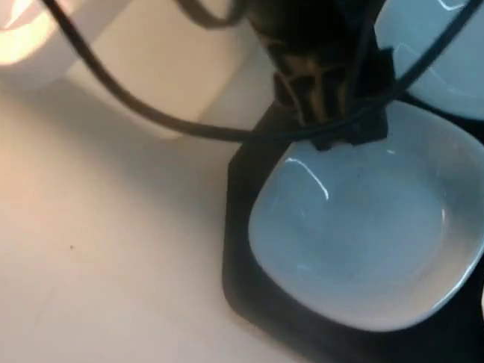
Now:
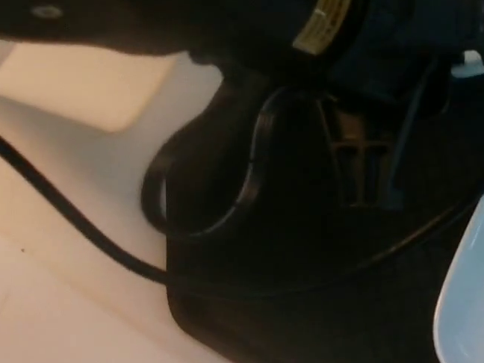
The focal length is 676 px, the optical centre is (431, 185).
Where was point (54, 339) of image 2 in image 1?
[99, 331]
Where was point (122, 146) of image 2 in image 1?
[177, 149]
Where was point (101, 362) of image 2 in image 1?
[146, 352]
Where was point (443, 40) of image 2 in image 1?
moved
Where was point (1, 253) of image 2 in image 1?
[50, 249]
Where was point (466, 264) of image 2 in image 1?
out of view
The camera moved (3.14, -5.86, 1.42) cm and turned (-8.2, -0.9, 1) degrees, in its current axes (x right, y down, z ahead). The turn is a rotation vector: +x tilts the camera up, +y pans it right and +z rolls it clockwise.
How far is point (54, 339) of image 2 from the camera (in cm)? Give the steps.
In image 1: (99, 331)
Lens distortion: small
Corrected for the turn = (99, 331) rotated by (8.2, 0.9, -1) degrees = (120, 237)
Disparity in y = 237 - 339 = -102 px
Pixels from centre = 237 - 185 = 52 px
Depth = (focal length * move down - pixels from centre * move ahead) / disparity = (676 * (-5.86) - 52 * 1.42) / (-102) = (-3961.36 - 73.84) / (-102) = -4035.2 / (-102) = 39.6 cm
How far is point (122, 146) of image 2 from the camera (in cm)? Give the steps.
In image 1: (177, 149)
Lens distortion: small
Corrected for the turn = (177, 149) rotated by (8.2, 0.9, -1) degrees = (183, 56)
Disparity in y = 56 - 146 = -90 px
Pixels from centre = 56 - 185 = -129 px
Depth = (focal length * move down - pixels from centre * move ahead) / disparity = (676 * (-5.86) - (-129) * 1.42) / (-90) = (-3961.36 - (-183.18)) / (-90) = -3778.18 / (-90) = 42.0 cm
